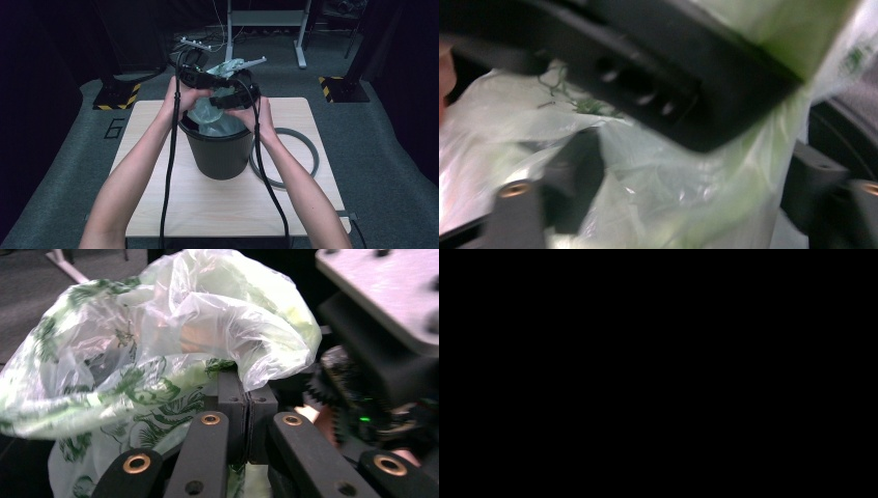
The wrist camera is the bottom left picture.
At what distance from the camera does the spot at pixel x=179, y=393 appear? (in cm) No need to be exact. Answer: ~13 cm
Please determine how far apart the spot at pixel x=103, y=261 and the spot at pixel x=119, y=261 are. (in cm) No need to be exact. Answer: ~13 cm
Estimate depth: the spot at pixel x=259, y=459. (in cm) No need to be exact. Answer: ~9 cm
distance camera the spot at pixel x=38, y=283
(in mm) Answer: ~1534 mm
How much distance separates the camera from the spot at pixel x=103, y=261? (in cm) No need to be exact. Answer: ~186 cm
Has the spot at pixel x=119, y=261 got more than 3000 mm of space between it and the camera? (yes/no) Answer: No
